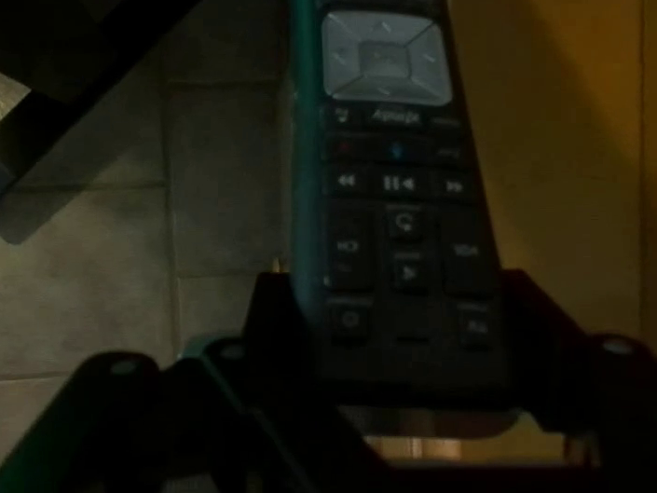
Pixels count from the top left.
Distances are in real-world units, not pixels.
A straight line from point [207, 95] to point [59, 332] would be 46 cm long.
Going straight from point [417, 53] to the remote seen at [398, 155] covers 3 cm.
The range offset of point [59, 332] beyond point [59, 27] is 48 cm.
